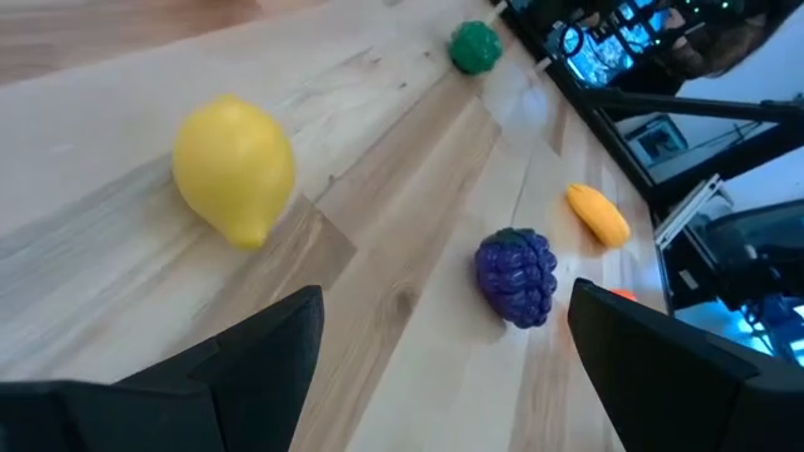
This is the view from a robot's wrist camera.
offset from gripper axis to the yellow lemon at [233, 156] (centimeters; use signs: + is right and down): -7, -3
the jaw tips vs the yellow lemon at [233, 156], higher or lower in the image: lower
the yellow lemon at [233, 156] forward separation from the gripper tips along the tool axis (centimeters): 4
